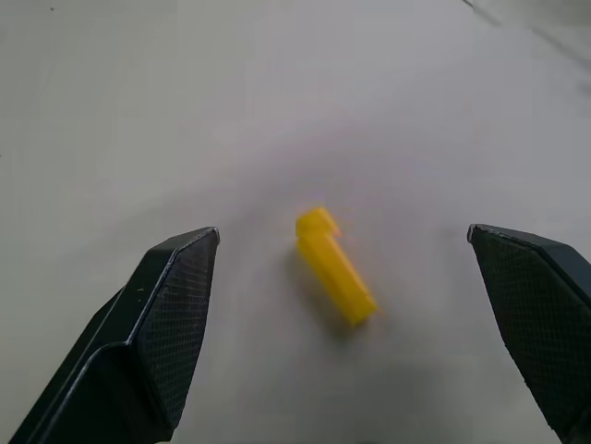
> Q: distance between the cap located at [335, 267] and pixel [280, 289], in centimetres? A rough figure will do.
2 cm
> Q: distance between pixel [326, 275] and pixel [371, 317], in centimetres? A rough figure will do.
2 cm
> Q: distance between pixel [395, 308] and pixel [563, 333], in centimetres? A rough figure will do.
5 cm
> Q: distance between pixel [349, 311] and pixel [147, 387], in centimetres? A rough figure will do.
6 cm
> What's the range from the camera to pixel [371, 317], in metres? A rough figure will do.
0.11 m
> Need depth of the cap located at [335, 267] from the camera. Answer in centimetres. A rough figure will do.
11 cm
